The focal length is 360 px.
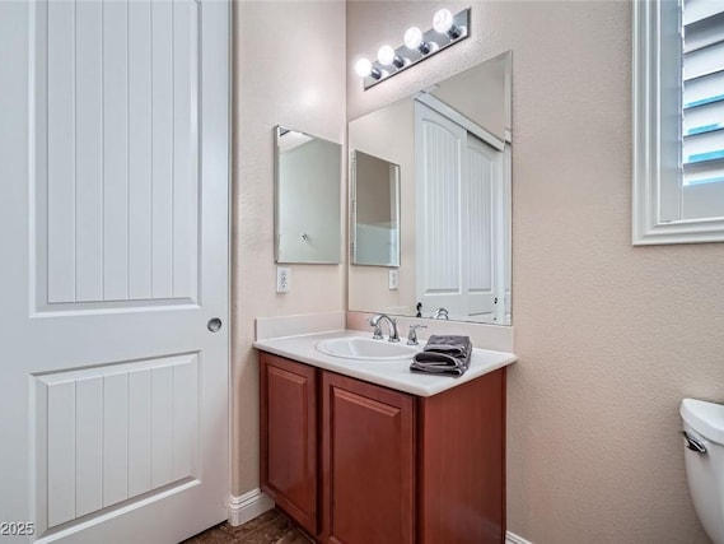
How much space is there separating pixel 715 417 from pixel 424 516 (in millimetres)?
794

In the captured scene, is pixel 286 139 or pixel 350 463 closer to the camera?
pixel 350 463

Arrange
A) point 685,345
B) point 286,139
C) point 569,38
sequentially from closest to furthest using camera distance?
point 685,345
point 569,38
point 286,139

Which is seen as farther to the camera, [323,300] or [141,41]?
[323,300]

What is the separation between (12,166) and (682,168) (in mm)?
2071

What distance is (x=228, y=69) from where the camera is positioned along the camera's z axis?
1620 millimetres

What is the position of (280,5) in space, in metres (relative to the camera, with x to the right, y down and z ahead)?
(-0.39, -1.29, 1.76)

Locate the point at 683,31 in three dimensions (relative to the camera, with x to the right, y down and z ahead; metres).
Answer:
(0.97, -0.73, 1.07)

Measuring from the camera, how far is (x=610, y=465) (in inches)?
45.0

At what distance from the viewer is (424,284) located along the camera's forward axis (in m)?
1.72

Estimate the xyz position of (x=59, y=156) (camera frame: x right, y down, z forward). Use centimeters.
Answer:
(-102, -39, 123)

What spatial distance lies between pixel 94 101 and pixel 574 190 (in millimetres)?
1699

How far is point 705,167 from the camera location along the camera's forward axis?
1.04 metres

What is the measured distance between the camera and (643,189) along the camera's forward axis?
1.08 meters

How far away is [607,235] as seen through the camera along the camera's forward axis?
115 cm

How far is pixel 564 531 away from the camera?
1243 mm

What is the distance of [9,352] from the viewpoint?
1.16 metres

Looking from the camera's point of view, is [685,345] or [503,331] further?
[503,331]

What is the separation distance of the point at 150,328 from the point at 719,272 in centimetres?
186

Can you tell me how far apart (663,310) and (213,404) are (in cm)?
168

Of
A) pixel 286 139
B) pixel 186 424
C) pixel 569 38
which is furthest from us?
pixel 286 139

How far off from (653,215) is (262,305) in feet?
4.95

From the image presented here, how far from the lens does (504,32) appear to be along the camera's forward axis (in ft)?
4.59
